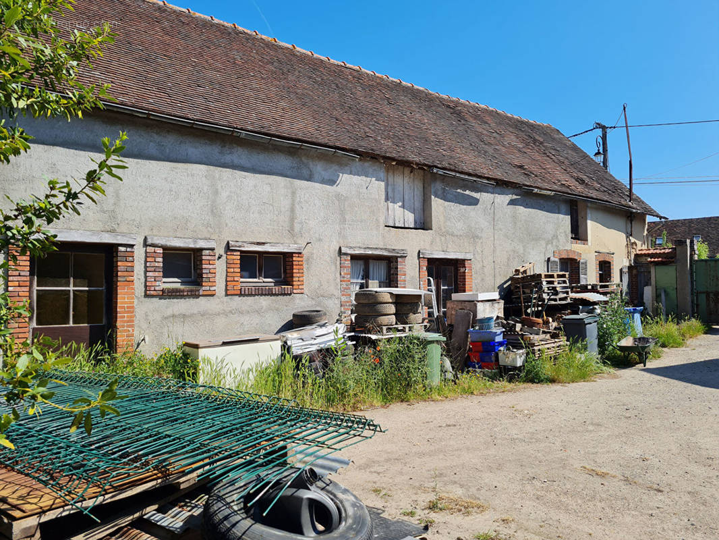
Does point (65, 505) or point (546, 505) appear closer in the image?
point (65, 505)

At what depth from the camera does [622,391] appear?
28.8ft

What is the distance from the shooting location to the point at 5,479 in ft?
8.59

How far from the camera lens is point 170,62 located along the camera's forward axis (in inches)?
407

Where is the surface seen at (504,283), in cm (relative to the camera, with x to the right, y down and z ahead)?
(394, 37, 1407)

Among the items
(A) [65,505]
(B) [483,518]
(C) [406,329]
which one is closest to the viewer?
(A) [65,505]

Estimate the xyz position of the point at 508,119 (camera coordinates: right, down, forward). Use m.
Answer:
(5.53, -5.61, 19.33)

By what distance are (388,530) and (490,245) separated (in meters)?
11.3

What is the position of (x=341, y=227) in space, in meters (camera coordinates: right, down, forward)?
(-0.37, -0.88, 10.84)

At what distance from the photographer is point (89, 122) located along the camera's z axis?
7949mm

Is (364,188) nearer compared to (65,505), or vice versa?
(65,505)

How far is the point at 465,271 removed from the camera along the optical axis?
42.9ft

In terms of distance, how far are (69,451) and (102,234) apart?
5933 millimetres

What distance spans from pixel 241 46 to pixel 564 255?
10855 millimetres

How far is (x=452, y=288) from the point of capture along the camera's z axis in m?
13.2

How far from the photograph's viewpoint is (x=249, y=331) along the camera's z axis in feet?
30.7

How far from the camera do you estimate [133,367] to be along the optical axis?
7516mm

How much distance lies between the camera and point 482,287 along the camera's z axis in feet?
44.2

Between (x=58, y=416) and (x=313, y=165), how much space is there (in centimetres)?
779

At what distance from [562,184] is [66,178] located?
13309mm

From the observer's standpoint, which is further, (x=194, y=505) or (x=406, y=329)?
(x=406, y=329)

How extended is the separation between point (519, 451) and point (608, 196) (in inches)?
551

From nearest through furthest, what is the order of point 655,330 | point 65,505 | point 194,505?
point 65,505
point 194,505
point 655,330
